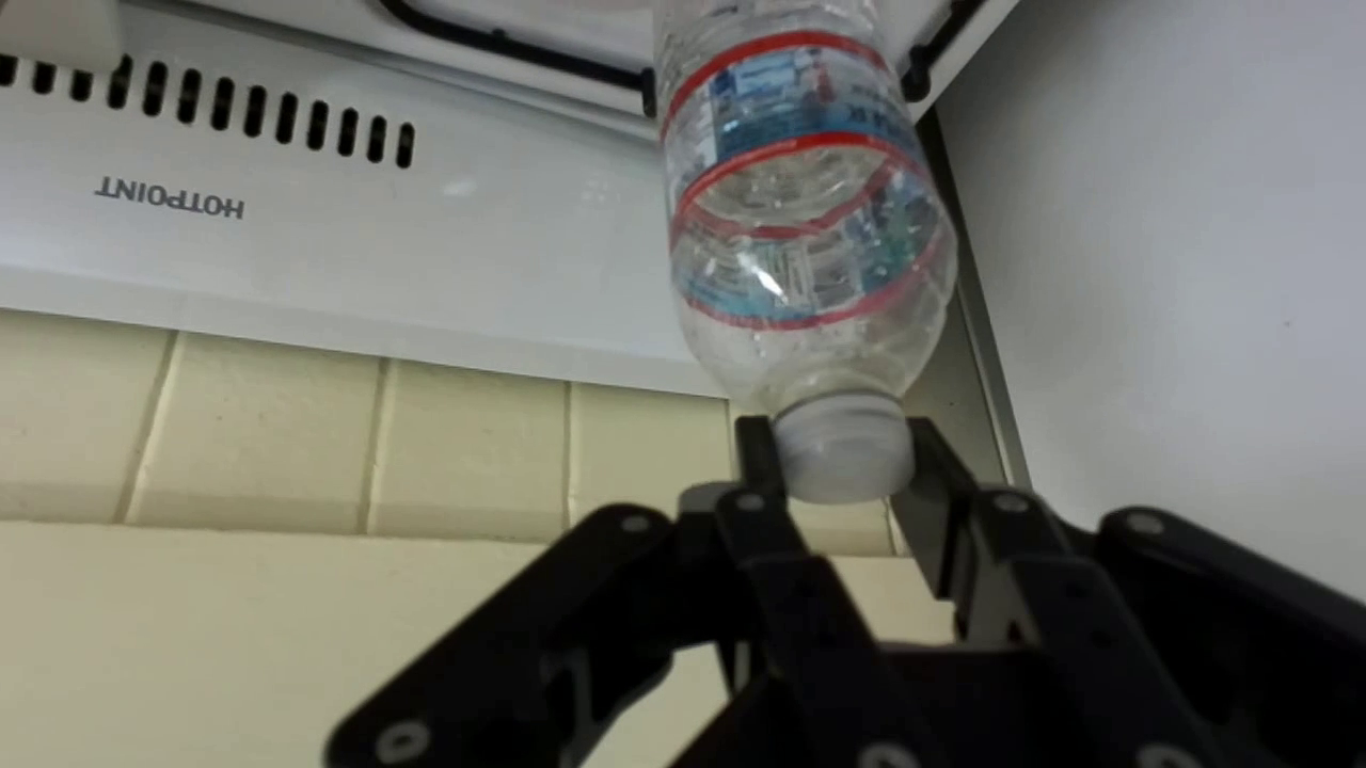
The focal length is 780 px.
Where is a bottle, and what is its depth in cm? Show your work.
Location: (813, 243)
Endpoints: (671, 257), (955, 235)
Apparent span = sqrt((955 - 671)^2 + (257 - 235)^2) = 285 px
True span ≈ 6.3 cm
Depth = focal length * true span / apparent span = 780 * 6.3 / 285 = 17.2 cm
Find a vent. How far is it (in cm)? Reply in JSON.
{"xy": [173, 94], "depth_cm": 28.9}
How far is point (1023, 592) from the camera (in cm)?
9.7
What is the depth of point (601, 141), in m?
0.36
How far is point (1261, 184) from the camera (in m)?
0.27
